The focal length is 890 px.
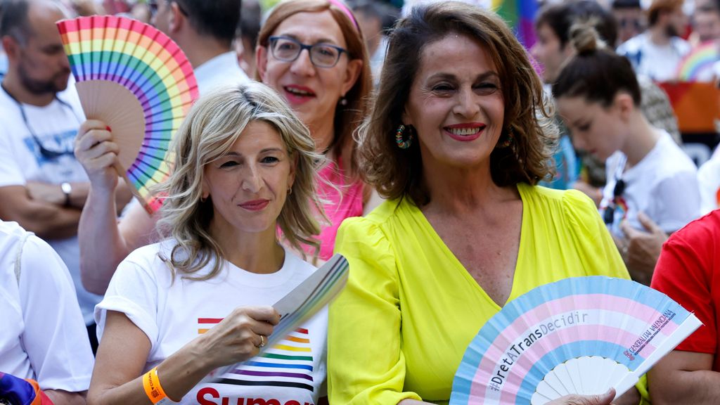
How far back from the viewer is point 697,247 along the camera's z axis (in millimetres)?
2664

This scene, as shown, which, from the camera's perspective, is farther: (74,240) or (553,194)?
(74,240)

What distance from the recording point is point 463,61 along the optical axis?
291 centimetres

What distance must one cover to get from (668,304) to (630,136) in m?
2.47

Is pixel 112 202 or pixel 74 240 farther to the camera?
pixel 74 240

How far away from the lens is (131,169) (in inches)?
137

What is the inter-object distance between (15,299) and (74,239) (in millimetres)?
1646

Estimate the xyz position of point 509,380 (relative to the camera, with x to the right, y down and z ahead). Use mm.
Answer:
(431, 514, 2559)

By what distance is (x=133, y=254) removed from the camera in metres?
2.83

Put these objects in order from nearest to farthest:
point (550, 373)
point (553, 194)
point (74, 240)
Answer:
point (550, 373) < point (553, 194) < point (74, 240)

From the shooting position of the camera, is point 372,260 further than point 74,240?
No

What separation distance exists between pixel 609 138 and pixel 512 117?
200 cm

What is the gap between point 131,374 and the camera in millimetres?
2627

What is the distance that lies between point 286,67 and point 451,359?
1.85m

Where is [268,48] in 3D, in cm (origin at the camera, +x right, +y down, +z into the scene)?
(-43, -73, 420)

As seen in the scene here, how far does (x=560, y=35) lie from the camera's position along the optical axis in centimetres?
662

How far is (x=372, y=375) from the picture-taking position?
105 inches

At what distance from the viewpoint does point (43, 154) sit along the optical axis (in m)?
4.41

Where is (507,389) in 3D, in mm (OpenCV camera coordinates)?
(425, 541, 2559)

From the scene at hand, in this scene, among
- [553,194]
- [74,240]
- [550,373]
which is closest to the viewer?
[550,373]

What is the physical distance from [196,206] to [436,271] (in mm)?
824

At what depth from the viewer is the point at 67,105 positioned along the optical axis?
4648 mm

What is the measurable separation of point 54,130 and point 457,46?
2.44 m
